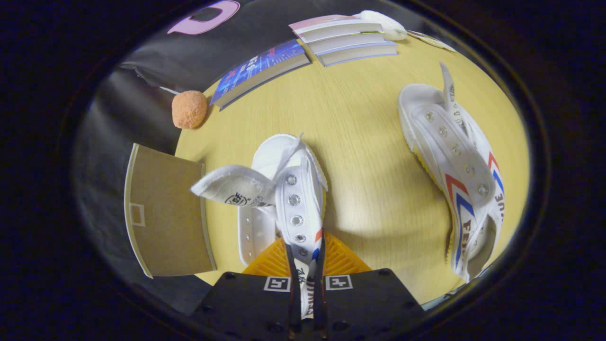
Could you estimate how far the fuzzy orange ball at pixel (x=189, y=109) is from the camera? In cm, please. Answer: ~28.3 centimetres
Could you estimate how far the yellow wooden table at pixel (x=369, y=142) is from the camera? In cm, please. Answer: ~16.8 centimetres
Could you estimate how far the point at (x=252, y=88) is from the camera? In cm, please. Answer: ~27.5 centimetres
